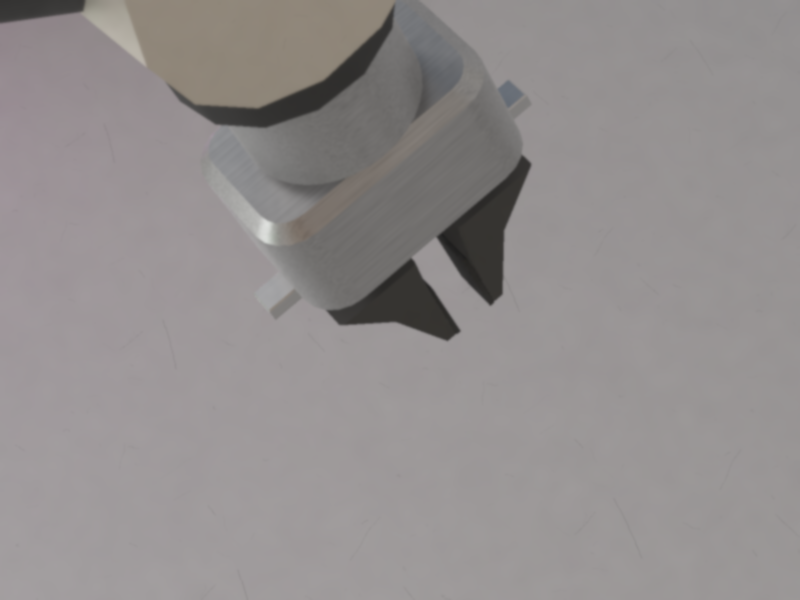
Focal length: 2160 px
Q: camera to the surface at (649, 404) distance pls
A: 6.8 feet
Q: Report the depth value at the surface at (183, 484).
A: 6.5 feet
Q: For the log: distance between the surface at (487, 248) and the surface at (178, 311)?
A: 4.9 feet
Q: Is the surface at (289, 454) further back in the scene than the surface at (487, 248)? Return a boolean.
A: true
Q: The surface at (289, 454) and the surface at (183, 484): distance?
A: 0.3 feet
